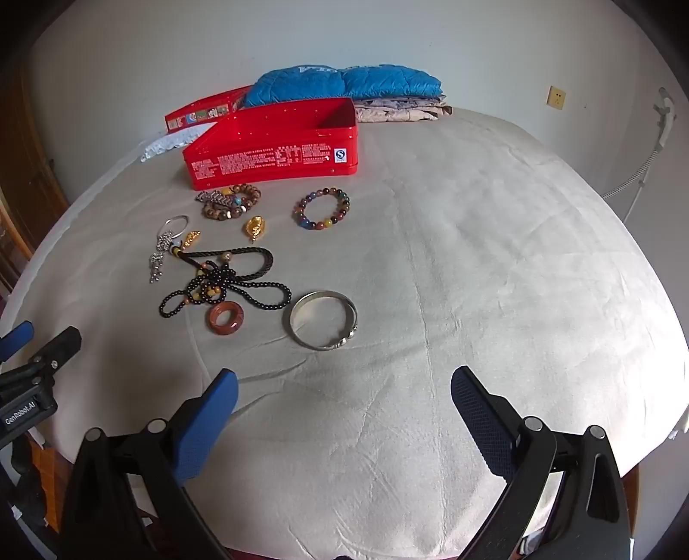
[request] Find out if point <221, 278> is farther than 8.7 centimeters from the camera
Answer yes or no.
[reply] Yes
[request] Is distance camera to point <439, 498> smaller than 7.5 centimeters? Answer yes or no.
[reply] No
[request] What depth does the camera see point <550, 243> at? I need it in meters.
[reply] 0.246 meters
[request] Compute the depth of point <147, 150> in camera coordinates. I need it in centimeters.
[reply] 48.8 centimeters
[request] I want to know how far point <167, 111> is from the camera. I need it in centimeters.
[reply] 66.1 centimeters
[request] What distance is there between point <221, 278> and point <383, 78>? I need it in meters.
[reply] 0.570 meters
